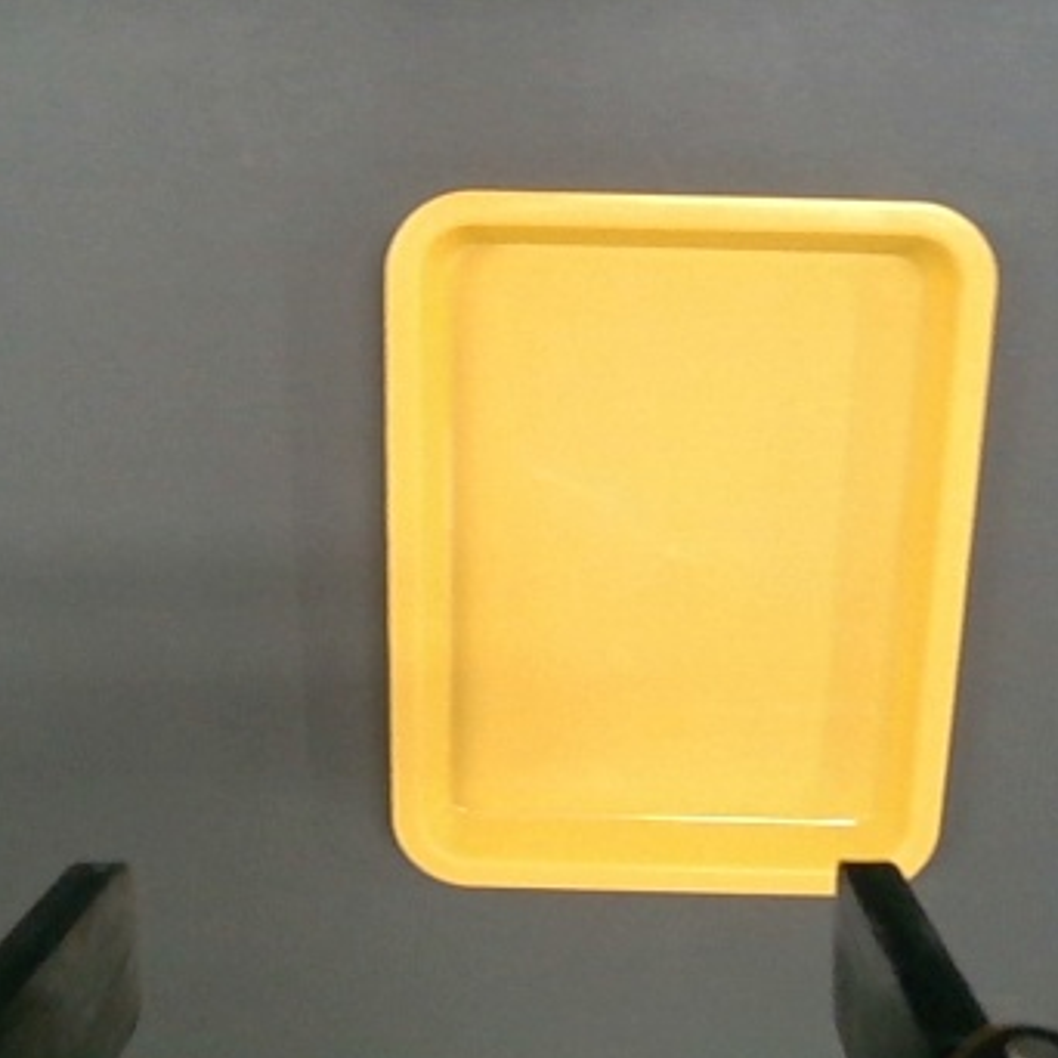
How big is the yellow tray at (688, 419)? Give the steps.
Actual size ≈ 32.9 cm
Opposite edges: (675, 888), (693, 198)
Size in pixels = sqrt((693 - 675)^2 + (888 - 198)^2) = 690 px
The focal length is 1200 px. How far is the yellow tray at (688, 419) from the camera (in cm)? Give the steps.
Distance from the camera = focal length * actual size / size in pixels = 1200 * 32.9 / 690 = 57.2 cm
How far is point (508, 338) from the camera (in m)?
0.553
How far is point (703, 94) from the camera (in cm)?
52.8
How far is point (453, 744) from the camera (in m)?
0.601
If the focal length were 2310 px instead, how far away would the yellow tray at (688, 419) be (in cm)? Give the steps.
Distance from the camera = focal length * actual size / size in pixels = 2310 * 32.9 / 690 = 110.1 cm
